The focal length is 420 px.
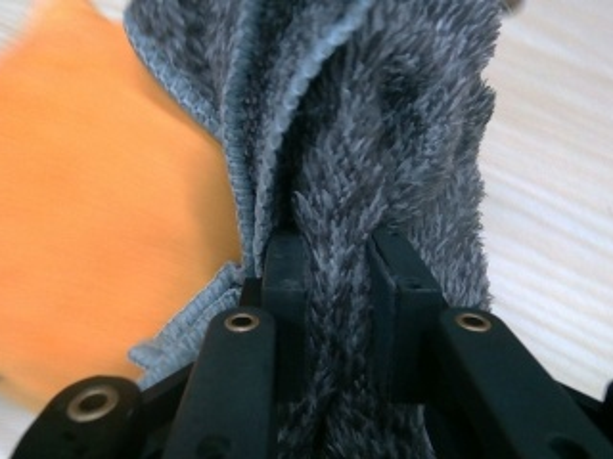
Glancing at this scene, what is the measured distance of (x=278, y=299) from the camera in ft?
0.237

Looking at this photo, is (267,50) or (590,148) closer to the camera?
(267,50)

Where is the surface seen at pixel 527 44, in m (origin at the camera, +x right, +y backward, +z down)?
(0.140, -0.264, -0.117)

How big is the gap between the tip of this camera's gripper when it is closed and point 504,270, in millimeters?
122

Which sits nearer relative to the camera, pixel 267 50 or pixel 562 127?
pixel 267 50

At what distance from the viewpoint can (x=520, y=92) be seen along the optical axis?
24.6 cm

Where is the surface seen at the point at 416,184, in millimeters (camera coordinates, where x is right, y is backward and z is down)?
(26, -99, -11)

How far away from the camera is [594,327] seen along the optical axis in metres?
0.188

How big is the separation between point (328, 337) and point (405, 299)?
0.072 ft

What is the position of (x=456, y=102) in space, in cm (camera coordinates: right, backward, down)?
(3.5, -9.7, -3.0)

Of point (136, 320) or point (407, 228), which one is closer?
point (407, 228)

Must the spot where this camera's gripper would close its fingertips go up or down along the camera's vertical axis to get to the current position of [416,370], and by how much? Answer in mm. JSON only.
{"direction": "down", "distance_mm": 19}

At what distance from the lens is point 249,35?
88mm

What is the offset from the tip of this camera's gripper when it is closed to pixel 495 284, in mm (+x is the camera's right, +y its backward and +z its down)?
(81, -82, 19)

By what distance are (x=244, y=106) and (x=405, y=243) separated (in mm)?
47

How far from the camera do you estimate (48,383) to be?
0.532ft

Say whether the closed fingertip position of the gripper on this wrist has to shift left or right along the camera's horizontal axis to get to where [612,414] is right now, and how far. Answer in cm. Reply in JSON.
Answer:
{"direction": "right", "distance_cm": 3.5}

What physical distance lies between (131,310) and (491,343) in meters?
0.152

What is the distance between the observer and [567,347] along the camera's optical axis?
7.22 inches

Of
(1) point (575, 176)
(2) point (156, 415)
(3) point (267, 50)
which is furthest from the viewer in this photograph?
(1) point (575, 176)

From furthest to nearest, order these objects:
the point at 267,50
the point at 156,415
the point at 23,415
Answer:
the point at 23,415, the point at 267,50, the point at 156,415

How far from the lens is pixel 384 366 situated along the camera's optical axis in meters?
0.078

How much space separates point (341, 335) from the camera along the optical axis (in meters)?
0.087

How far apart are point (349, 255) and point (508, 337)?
0.115 ft

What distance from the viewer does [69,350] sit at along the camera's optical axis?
0.548ft
